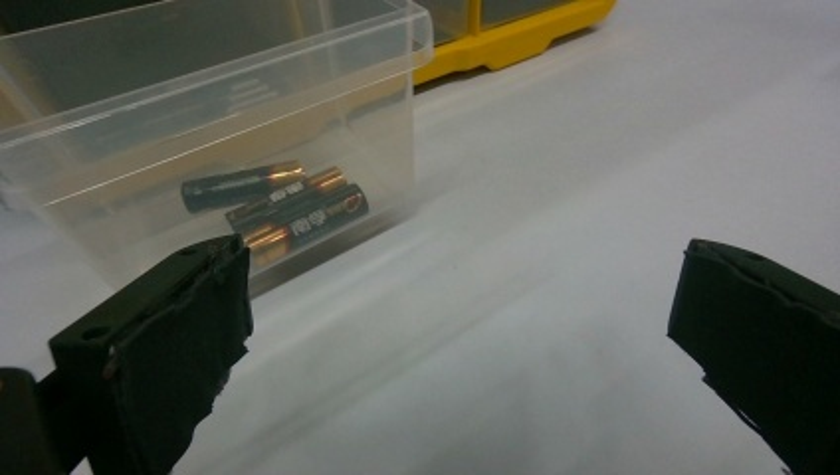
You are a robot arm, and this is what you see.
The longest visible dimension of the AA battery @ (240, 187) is 1.5in.
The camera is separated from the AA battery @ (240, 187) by 5.3in.
